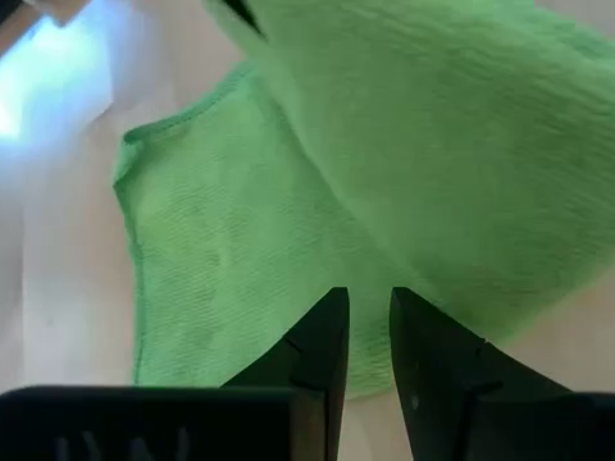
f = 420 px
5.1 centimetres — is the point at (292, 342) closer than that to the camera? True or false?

false

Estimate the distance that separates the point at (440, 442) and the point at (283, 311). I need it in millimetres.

It's about 88 millimetres.

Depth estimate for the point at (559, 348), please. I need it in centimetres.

11.0 centimetres or so.

